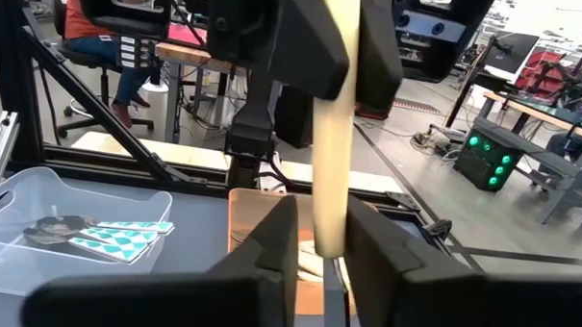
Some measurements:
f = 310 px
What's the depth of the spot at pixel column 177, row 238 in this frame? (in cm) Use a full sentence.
Looking through the camera, the spot at pixel column 177, row 238 is about 46.9 cm away.

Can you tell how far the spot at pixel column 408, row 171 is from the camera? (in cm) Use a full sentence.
The camera is separated from the spot at pixel column 408, row 171 by 317.6 cm.

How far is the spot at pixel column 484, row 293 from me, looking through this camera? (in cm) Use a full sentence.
Along the camera's viewing axis, the spot at pixel column 484, row 293 is 3.7 cm out.

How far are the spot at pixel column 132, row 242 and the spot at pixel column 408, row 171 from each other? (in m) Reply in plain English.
Straight-line distance, the spot at pixel column 132, row 242 to the spot at pixel column 408, row 171: 3.155 m.

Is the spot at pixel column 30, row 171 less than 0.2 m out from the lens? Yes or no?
no

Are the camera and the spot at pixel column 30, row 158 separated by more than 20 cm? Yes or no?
yes

